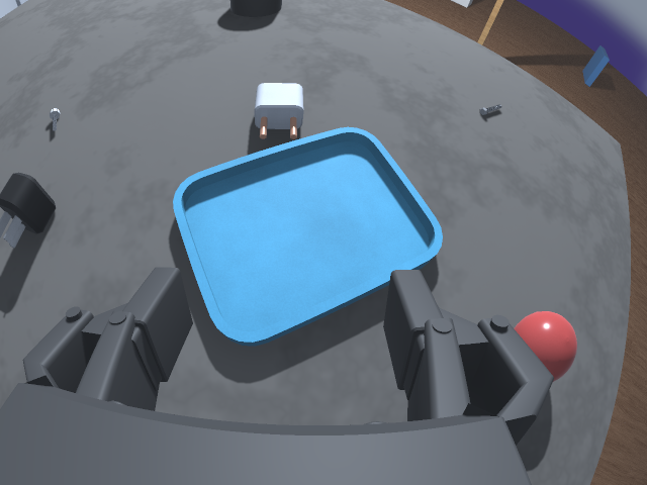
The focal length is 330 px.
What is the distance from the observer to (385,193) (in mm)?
196

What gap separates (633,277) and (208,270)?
1837 mm

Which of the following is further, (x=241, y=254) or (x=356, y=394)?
(x=241, y=254)

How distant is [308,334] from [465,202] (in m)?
0.13

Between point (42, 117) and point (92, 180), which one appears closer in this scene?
point (92, 180)

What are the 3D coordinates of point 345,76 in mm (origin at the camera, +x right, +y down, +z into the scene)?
(18, -138, 252)

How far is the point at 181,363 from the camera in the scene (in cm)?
14.2

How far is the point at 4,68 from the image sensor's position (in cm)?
23.8

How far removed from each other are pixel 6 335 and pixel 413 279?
0.22 m

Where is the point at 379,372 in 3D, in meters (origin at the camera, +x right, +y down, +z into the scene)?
(0.027, 0.063, 0.152)

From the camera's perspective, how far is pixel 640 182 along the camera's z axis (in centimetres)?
148.4

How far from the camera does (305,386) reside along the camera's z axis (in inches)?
5.71

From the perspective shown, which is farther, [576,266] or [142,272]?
[576,266]

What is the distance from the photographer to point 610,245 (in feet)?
0.69

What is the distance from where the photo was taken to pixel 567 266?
195 mm

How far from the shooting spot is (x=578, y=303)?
18.2 centimetres

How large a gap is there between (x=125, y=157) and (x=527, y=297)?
276 millimetres
